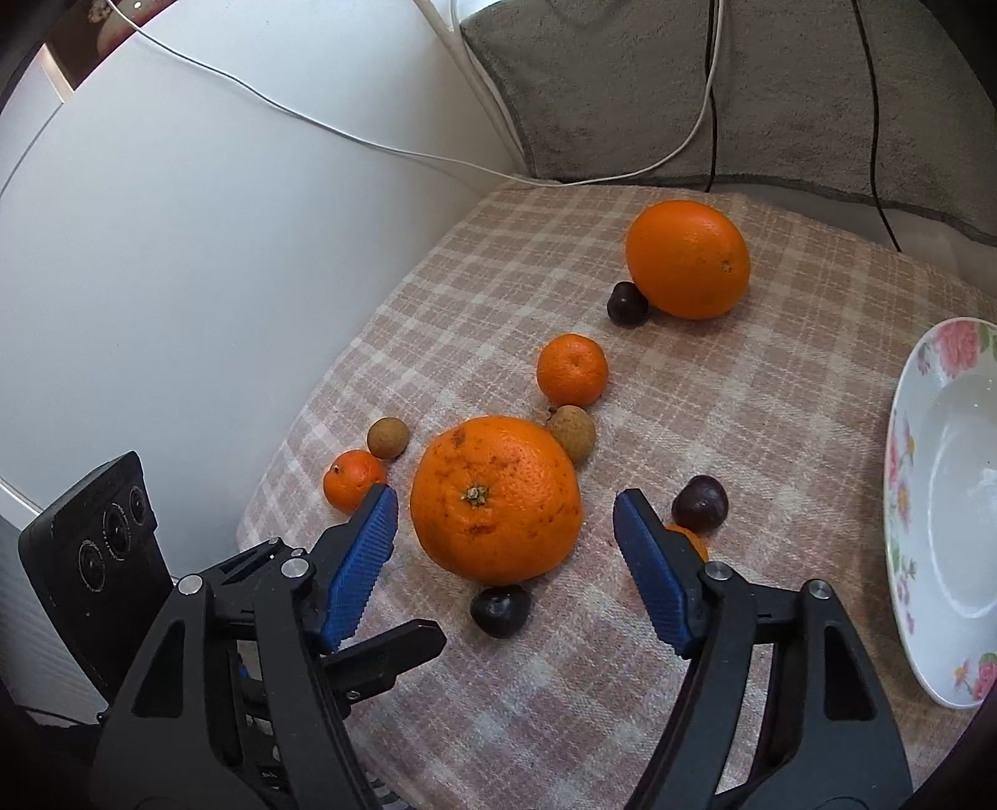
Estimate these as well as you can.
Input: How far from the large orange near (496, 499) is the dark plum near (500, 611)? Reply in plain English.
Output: That's roughly 5.0 centimetres.
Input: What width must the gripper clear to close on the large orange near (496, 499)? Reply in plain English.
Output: Roughly 6.8 centimetres.
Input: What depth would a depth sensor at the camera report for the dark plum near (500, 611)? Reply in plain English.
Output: 13.7 centimetres.
